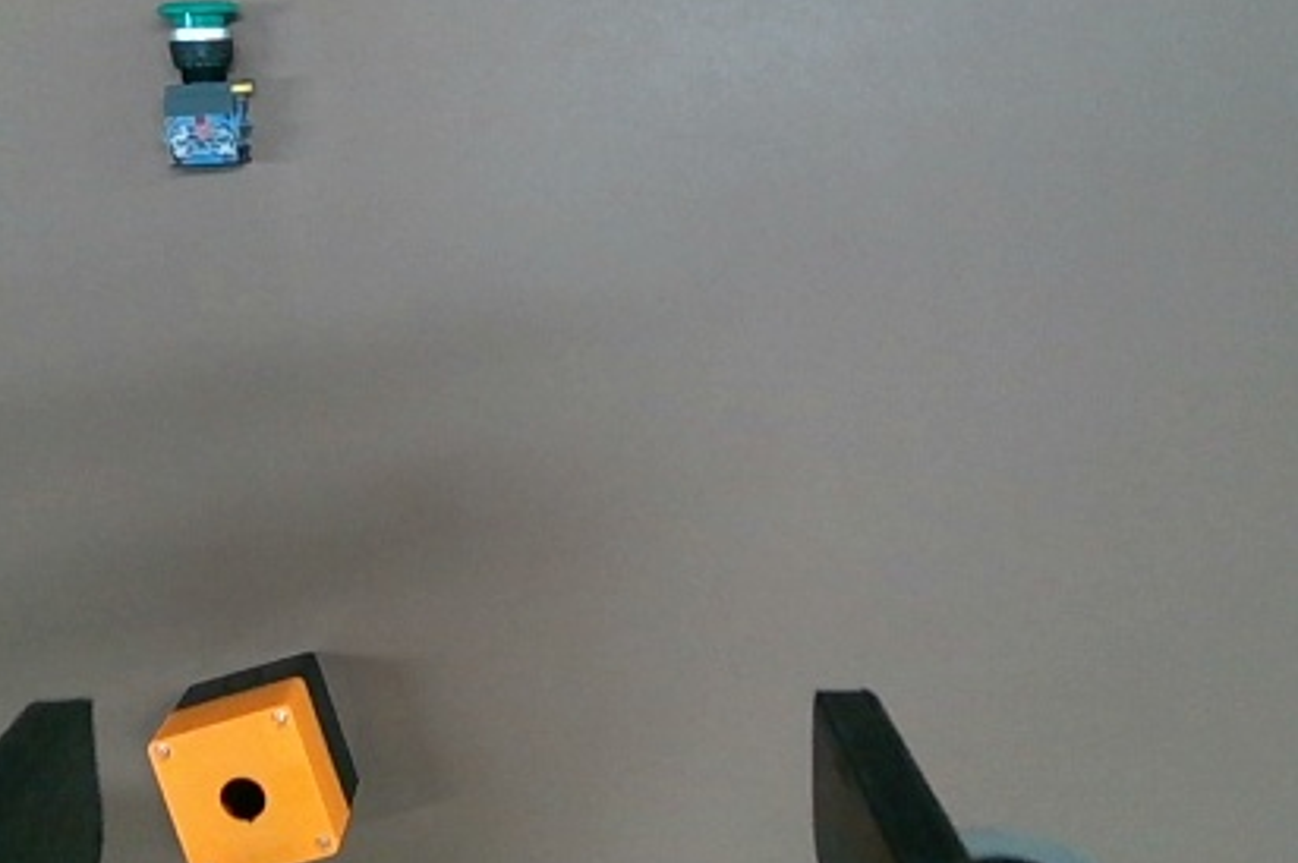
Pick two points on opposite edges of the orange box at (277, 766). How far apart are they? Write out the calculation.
Actual size ≈ 8.7 cm
Edges: (165, 799), (344, 748)
Apparent size = √((344 − 165)² + (799 − 748)²) = 186 px
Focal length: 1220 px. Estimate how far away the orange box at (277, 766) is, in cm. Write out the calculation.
Depth = focal length × actual size ÷ apparent size = 1220 × 8.7 ÷ 186 = 57.1 cm
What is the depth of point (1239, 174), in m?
0.59
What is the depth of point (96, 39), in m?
0.60
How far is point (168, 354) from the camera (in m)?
0.62
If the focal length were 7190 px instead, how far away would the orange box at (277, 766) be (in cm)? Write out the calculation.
Depth = focal length × actual size ÷ apparent size = 7190 × 8.7 ÷ 186 = 336.3 cm
